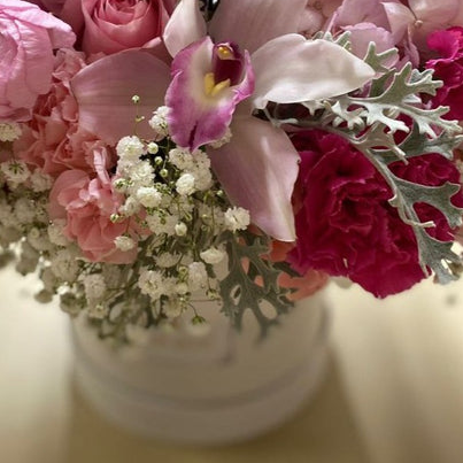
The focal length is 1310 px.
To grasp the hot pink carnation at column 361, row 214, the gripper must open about 7 centimeters.
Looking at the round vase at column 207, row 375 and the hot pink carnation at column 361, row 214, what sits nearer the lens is the hot pink carnation.
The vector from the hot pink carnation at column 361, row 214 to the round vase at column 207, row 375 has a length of 18 centimeters.
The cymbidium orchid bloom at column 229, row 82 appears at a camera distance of 47 centimeters.
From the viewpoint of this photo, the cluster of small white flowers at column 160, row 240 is 49 centimeters away.
